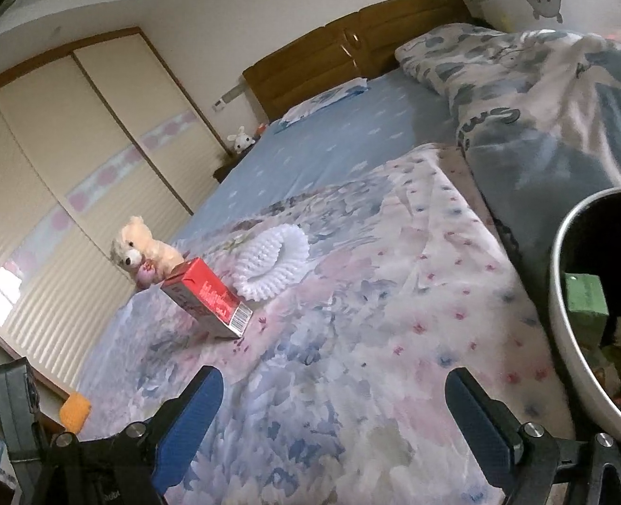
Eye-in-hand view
Q: I'd like the distance from the camera to the teddy bear at (141, 251). Answer in millimeters. Return JSON.
A: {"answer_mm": 599}
Q: Report the point-to-point distance between the metal trash bin at (562, 332) and the teddy bear at (141, 251). Answer in millimeters. Return JSON.
A: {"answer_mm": 721}
Q: Which is the more faraway one, point (217, 319) or the metal trash bin at (562, 332)? Return JSON.
A: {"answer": "point (217, 319)"}
Q: Point (451, 278) closer than 130 millimeters to the lens? Return JSON.
A: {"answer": false}
Q: Which one is farther, camera-wise: point (481, 363) or point (237, 247)? Return JSON.
A: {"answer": "point (237, 247)"}
Q: What is the true 3D distance from point (163, 109) to point (108, 219) in millimeters? Return JSON.
A: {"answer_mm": 1105}
